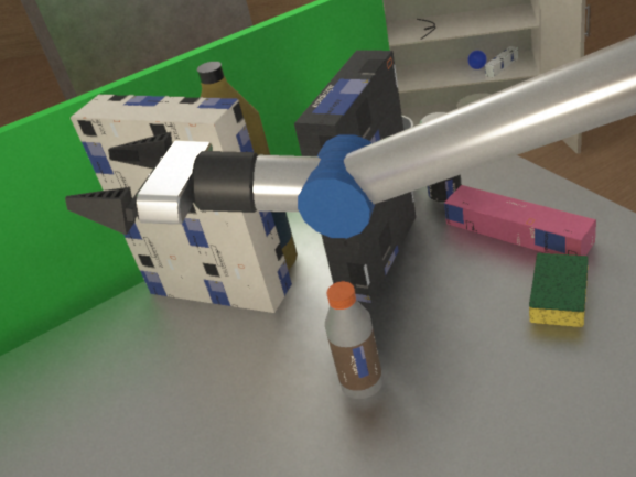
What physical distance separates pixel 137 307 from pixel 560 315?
0.58 m

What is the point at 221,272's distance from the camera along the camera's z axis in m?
0.97

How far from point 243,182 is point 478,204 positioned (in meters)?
0.53

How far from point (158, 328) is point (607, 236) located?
63.1 centimetres

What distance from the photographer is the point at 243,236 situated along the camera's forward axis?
90.7cm

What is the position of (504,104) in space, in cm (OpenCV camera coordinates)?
(12.3, -8.9, 47.1)

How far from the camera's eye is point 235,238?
915 millimetres

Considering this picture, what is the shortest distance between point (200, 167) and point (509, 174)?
679 millimetres

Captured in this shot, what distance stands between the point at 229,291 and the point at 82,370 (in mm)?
217

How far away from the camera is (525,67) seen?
275.9 cm

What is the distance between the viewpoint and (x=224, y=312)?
39.55 inches

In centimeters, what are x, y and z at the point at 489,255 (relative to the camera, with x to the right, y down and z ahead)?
(23.8, 2.3, 98.9)

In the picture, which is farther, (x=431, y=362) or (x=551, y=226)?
(x=551, y=226)

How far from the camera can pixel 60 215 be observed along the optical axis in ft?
3.83

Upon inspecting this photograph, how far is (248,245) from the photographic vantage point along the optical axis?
913 mm

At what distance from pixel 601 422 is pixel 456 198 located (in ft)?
1.30

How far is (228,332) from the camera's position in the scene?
0.97 metres

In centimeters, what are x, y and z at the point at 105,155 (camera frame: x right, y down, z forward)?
(-26.4, -10.3, 91.2)

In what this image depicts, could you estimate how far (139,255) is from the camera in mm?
1017
